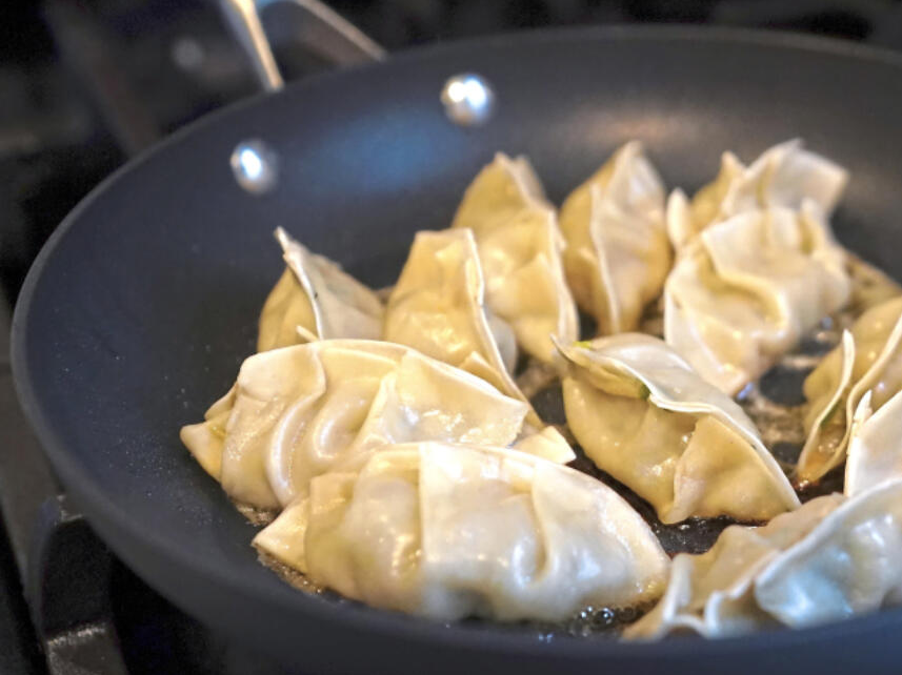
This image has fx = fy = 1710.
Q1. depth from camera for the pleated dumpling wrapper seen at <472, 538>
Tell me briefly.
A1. The pleated dumpling wrapper seen at <472, 538> appears at a camera distance of 14.8 inches.

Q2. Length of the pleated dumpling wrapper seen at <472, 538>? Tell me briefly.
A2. Lengthwise, the pleated dumpling wrapper seen at <472, 538> comes in at around 3.6 inches.

